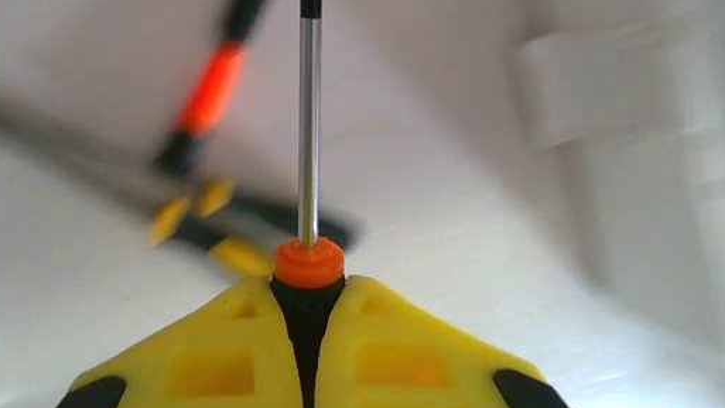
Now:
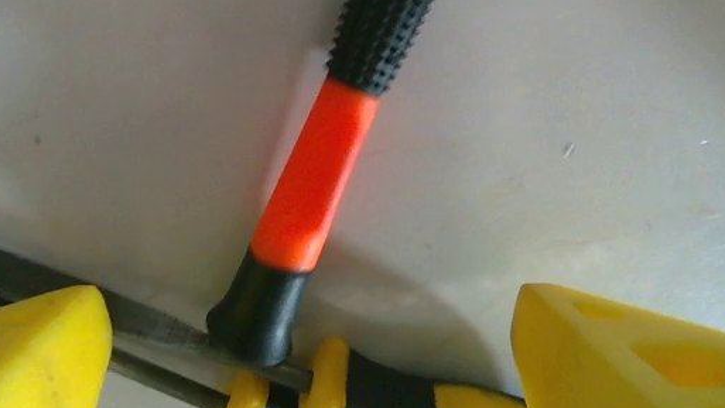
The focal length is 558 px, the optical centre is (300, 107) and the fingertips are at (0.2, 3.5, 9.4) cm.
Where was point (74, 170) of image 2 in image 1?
[86, 80]
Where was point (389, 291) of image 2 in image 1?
[248, 155]
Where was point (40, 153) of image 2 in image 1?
[69, 68]
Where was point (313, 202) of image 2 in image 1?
[211, 101]
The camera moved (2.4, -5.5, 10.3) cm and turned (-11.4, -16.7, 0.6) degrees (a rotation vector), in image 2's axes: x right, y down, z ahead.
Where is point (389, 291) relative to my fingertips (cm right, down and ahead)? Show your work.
In image 1: (248, 155)
Lens distortion: small
Corrected for the turn = (248, 155) rotated by (11.4, 16.7, -0.6) degrees = (413, 42)
Disparity in y = 42 - 291 = -249 px
Pixels from centre = 42 - 107 = -65 px
Depth = (focal length × move down - pixels from centre × move ahead) / disparity = (558 × (-5.5) - (-65) × 10.3) / (-249) = (-3069 - (-669.5)) / (-249) = -2399.5 / (-249) = 9.6 cm
Right of the camera = (x - centre x) × depth / focal length = (389 - 300) × 9.6 / 558 = 1.5 cm
Down from the camera = (y - centre y) × depth / focal length = (291 - 107) × 9.6 / 558 = 3.2 cm
Offset = (right, down, depth) - fingertips = (1.5, 3.2, 9.6) - (0.2, 3.5, 9.4) = (1.3, -0.3, 0.2) cm
If I closed now, would that point be between the fingertips? yes
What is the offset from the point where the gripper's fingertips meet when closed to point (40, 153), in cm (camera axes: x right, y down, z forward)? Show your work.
In image 1: (69, 68)
Lens distortion: small
Corrected for the turn = (69, 68) rotated by (11.4, 16.7, -0.6) degrees = (239, -39)
Disparity in x = 239 - 40 = 199 px
Pixels from centre = 239 - 300 = -61 px
Depth = (focal length × move right - pixels from centre × move ahead) / disparity = (558 × 2.4 - (-61) × 10.3) / 199 = (1339.2 - (-628.3)) / 199 = 1967.5 / 199 = 9.9 cm
Right of the camera = (x - centre x) × depth / focal length = (40 - 300) × 9.9 / 558 = -4.6 cm
Down from the camera = (y - centre y) × depth / focal length = (153 - 107) × 9.9 / 558 = 0.8 cm
Offset = (right, down, depth) - fingertips = (-4.6, 0.8, 9.9) - (0.2, 3.5, 9.4) = (-4.8, -2.7, 0.5) cm
If I closed now, would that point be between the fingertips? no
